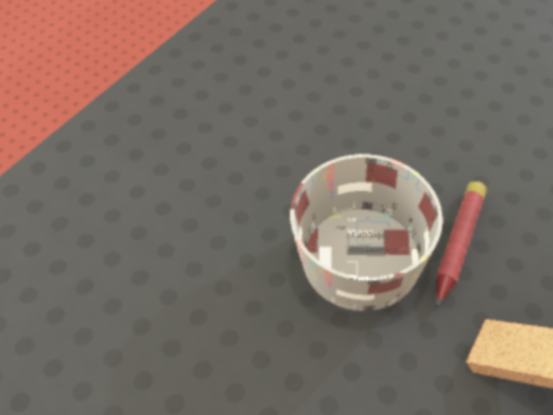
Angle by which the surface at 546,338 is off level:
34 degrees
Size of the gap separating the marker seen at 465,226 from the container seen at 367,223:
0.6 inches
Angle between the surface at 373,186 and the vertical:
8 degrees
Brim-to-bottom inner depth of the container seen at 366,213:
2.7 inches
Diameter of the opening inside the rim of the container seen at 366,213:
4.7 inches
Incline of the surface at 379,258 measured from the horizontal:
0 degrees
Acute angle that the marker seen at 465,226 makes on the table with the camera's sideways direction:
66 degrees
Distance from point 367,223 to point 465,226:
3.6 inches
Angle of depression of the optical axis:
55 degrees
